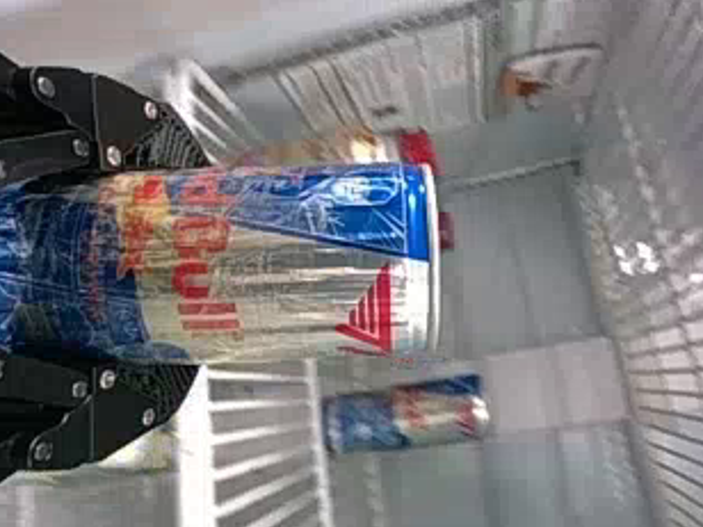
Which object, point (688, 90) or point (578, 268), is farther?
point (578, 268)

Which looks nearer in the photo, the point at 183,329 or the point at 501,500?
the point at 183,329

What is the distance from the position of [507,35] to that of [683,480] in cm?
39.7

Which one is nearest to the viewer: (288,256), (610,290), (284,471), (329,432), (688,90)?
(288,256)

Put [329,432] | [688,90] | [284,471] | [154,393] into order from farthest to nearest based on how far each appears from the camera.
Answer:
1. [329,432]
2. [284,471]
3. [688,90]
4. [154,393]

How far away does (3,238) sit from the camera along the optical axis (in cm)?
13.1

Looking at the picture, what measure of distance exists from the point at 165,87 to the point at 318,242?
0.723 ft

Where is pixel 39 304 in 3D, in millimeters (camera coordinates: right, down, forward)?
(-80, 11, 130)

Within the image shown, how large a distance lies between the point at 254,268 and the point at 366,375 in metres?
0.456

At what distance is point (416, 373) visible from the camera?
0.550 metres

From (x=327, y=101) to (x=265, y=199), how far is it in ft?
0.884

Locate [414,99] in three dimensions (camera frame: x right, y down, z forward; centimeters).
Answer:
(4.9, -12.9, 38.7)

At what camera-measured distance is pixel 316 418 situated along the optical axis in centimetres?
39.3

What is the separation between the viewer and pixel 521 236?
0.561 metres

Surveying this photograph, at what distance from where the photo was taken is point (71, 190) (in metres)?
0.133

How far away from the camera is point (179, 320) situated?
0.128m

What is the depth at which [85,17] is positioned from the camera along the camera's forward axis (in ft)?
0.909

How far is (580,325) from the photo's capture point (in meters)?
0.526

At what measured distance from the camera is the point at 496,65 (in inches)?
14.12

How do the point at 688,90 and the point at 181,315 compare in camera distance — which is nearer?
the point at 181,315

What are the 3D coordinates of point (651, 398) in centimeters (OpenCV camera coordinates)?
(27.5, 12.4, 44.1)

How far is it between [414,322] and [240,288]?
0.045 meters
